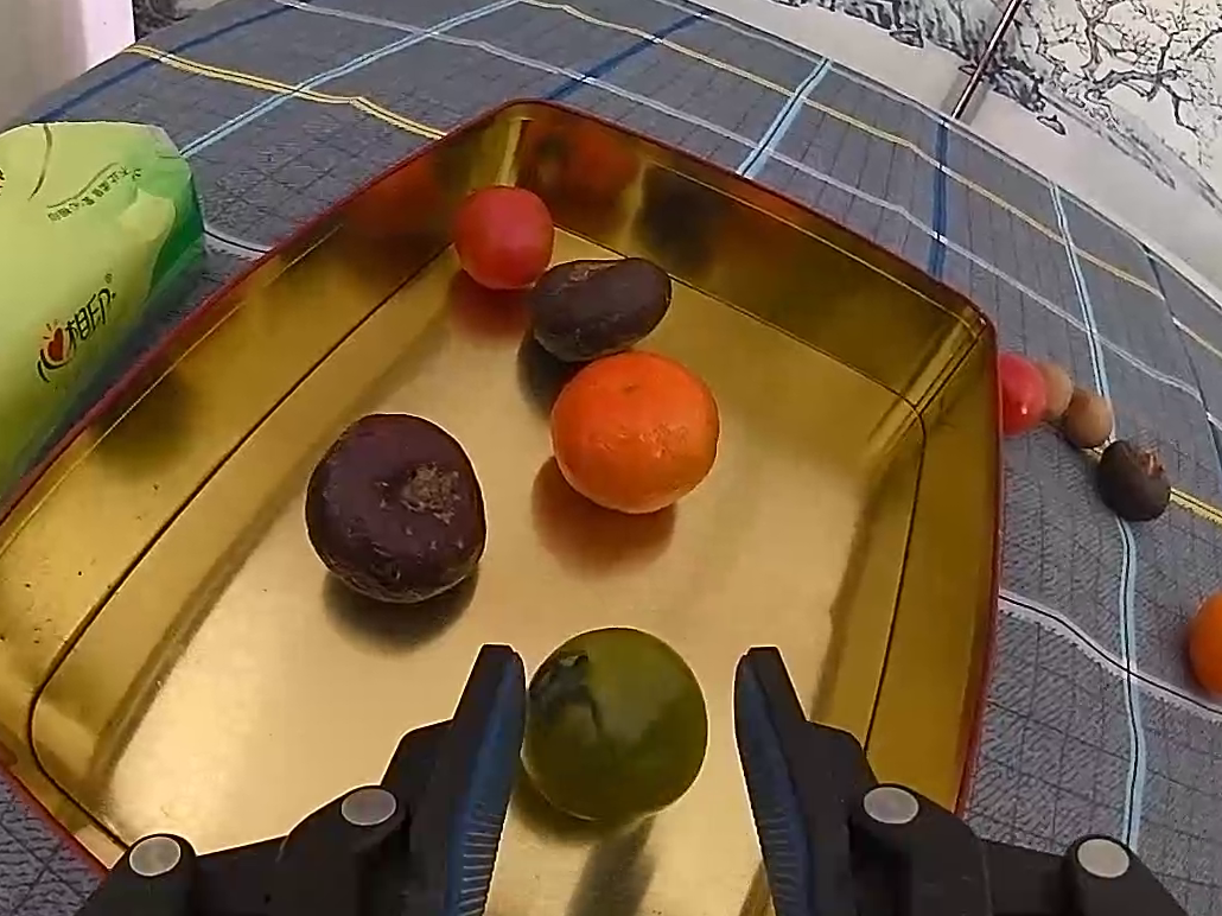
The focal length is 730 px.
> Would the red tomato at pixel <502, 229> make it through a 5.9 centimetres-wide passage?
yes
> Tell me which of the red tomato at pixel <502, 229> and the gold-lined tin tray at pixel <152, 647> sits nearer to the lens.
The gold-lined tin tray is closer to the camera.
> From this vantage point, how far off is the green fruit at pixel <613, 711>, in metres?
Around 0.123 metres.
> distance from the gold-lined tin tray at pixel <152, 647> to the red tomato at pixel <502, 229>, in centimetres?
Approximately 15.3 centimetres.
